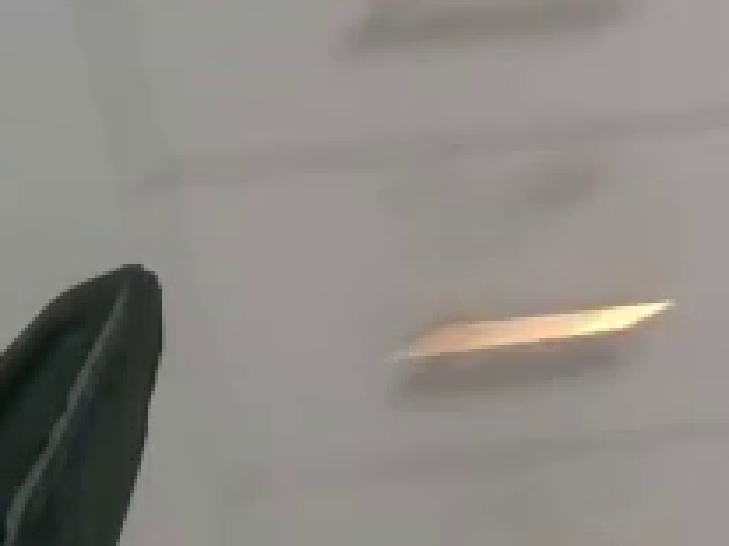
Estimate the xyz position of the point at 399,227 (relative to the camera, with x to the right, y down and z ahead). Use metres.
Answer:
(0.023, -0.026, 0.675)

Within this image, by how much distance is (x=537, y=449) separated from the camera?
0.765 meters

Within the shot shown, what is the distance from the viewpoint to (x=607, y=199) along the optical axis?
66.6 centimetres

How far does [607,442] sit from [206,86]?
351 mm

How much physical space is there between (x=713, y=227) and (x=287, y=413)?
11.43 inches

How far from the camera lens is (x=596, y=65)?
621 mm

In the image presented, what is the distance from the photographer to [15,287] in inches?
26.75

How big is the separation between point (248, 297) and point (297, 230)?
5.5cm

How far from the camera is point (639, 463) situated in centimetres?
77.3

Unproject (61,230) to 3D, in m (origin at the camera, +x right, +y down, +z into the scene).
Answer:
(-0.161, -0.022, 0.657)

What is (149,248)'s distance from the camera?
67.9cm

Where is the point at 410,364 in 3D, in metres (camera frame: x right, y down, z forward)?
(0.031, 0.058, 0.725)

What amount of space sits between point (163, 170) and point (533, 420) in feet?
0.934

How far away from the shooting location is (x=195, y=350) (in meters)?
0.717

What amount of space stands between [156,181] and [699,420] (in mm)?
381

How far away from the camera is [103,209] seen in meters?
0.653

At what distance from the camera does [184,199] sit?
662mm
